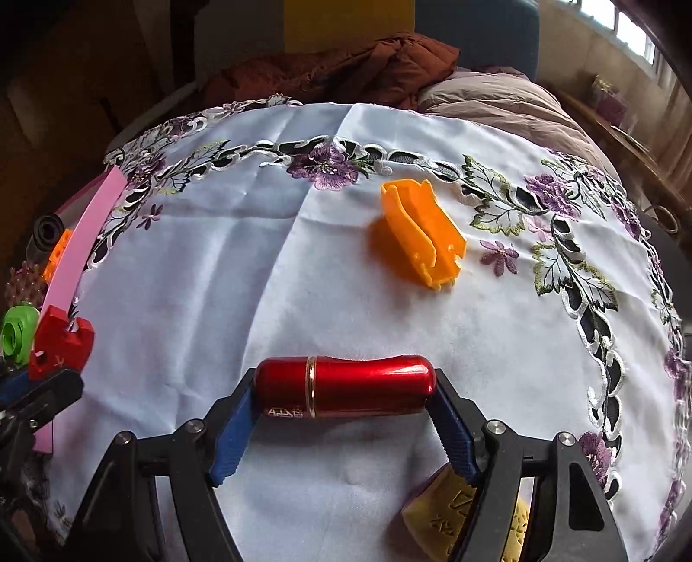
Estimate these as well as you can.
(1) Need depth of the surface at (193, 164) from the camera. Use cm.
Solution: 20.5
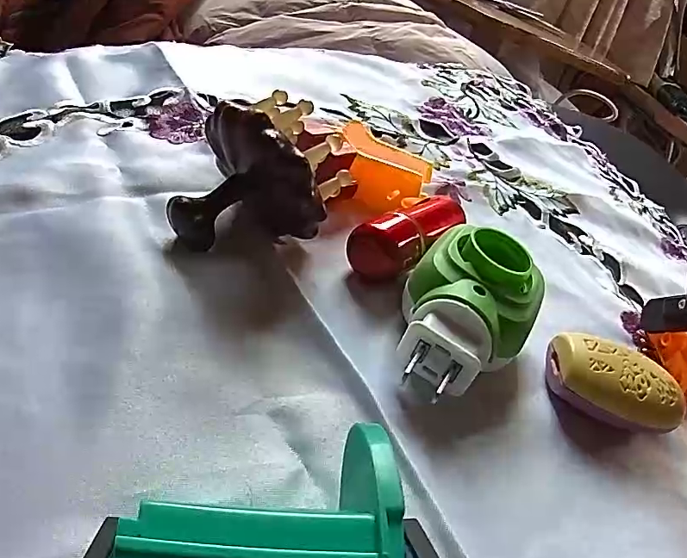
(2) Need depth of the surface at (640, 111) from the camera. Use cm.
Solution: 151.7
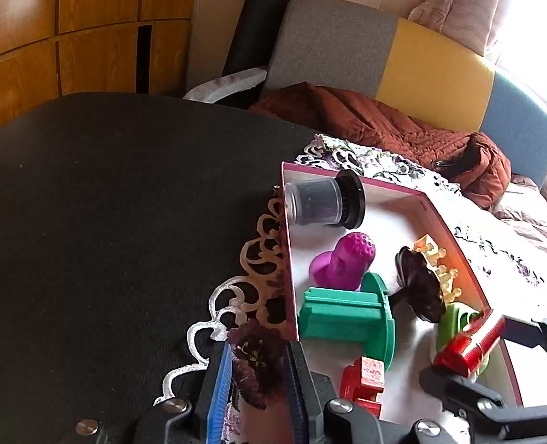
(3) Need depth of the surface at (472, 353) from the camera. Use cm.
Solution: 12.0
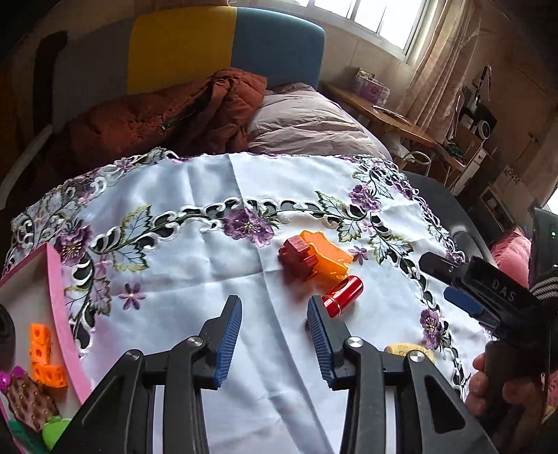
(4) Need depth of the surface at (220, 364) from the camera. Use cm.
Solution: 7.1
